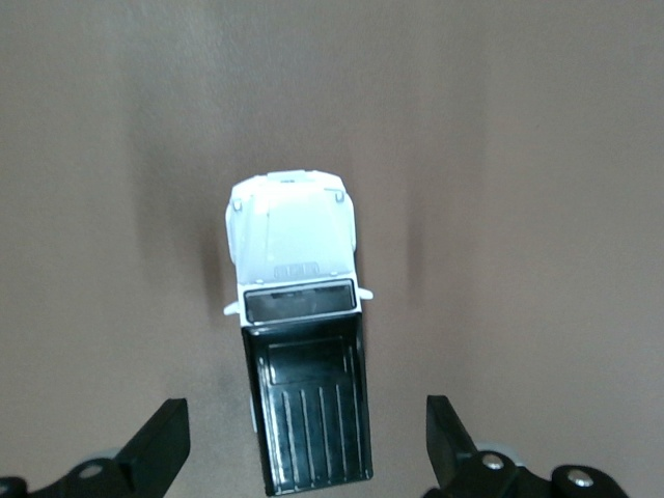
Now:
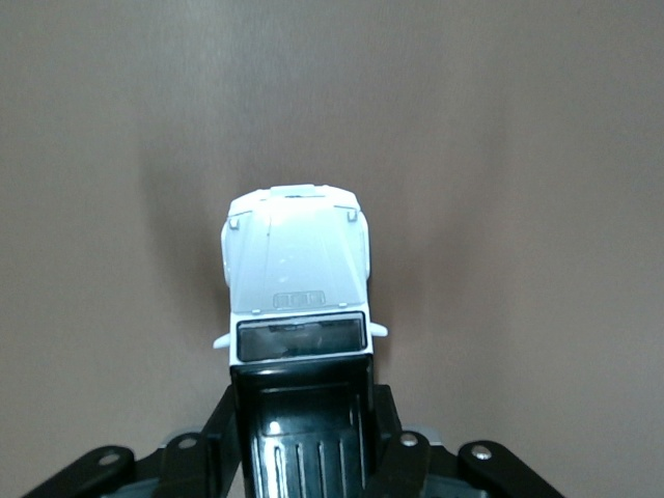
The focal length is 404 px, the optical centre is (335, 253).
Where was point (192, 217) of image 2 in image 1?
[218, 306]
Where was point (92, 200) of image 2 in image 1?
[133, 296]
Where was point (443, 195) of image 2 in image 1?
[427, 279]
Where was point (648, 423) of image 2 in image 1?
[594, 448]
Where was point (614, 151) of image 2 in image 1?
[567, 237]
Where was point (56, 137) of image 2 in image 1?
[101, 246]
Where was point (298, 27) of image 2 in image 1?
[305, 149]
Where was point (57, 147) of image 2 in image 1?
[103, 255]
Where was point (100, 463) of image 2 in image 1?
on the gripper
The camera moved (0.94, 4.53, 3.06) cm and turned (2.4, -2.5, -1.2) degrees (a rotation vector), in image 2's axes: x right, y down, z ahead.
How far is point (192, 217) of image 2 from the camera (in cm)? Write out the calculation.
Same point in image 1: (218, 306)
Lens distortion: small
With the camera's turn undone = (218, 306) rotated by (-2.4, 2.5, 1.2) degrees = (235, 320)
Disparity in y = 320 − 217 = 103 px
Pixels from centre = 320 − 253 = 67 px
Depth = (focal length × move down − pixels from centre × move ahead) ÷ disparity = (404 × 4.53 − 67 × 3.06) ÷ 103 = (1830.12 − 205.02) ÷ 103 = 1625.1 ÷ 103 = 15.8 cm
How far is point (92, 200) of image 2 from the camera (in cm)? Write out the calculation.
Same point in image 1: (133, 296)
Lens distortion: small
With the camera's turn undone = (133, 296) rotated by (-2.4, 2.5, 1.2) degrees = (153, 308)
Disparity in y = 308 − 200 = 108 px
Pixels from centre = 308 − 253 = 55 px
Depth = (focal length × move down − pixels from centre × move ahead) ÷ disparity = (404 × 4.53 − 55 × 3.06) ÷ 108 = (1830.12 − 168.3) ÷ 108 = 1661.82 ÷ 108 = 15.4 cm
